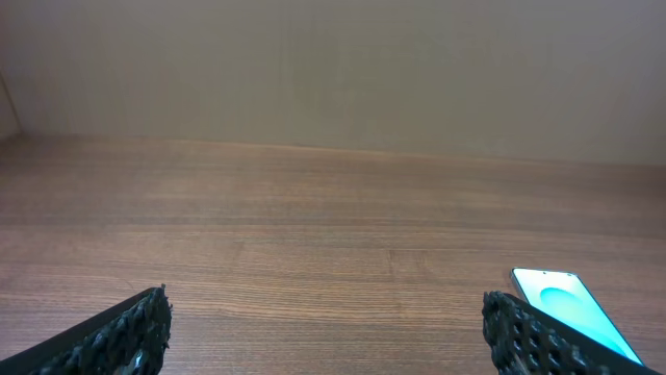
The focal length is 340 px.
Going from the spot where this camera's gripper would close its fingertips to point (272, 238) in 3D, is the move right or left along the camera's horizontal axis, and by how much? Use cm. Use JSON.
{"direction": "left", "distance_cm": 7.1}

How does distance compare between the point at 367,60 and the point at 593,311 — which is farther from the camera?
the point at 367,60

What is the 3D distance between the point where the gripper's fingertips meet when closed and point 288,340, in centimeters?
21.0

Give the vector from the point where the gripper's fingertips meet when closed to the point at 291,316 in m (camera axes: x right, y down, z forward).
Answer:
(-0.037, 0.081, 0.207)

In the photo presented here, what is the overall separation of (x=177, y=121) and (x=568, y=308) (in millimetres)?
628

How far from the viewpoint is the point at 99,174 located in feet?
1.632

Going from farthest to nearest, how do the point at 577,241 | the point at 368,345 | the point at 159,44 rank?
the point at 159,44
the point at 577,241
the point at 368,345

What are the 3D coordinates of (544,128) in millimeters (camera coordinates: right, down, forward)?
(391, -111, 619)

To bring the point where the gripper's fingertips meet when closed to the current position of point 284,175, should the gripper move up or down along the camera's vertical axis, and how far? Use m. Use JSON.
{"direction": "up", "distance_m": 0.054}

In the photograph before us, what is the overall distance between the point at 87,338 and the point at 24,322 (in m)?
0.312

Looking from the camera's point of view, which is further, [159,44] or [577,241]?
[159,44]

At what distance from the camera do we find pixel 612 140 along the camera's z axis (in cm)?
63.4

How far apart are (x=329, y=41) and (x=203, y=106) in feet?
0.809

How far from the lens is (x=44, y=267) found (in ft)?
1.094

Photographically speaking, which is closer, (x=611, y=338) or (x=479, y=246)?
(x=611, y=338)

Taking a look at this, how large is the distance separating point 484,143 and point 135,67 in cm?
63.0

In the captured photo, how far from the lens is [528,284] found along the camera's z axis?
0.343 m

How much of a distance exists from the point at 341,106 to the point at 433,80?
162 mm

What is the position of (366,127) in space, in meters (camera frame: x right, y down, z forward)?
(0.060, -0.111, 0.615)

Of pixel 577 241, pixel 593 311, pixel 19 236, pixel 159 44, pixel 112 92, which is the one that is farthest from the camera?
pixel 112 92

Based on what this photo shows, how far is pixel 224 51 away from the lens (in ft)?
1.791

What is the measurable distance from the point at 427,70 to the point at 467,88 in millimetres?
80

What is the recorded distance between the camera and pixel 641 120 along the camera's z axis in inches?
24.16

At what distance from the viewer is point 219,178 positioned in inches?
20.06

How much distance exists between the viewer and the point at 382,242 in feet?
1.316

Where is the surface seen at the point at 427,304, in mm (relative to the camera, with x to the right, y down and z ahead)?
(90, 111, 323)

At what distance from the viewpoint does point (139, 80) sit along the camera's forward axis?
57.0 centimetres
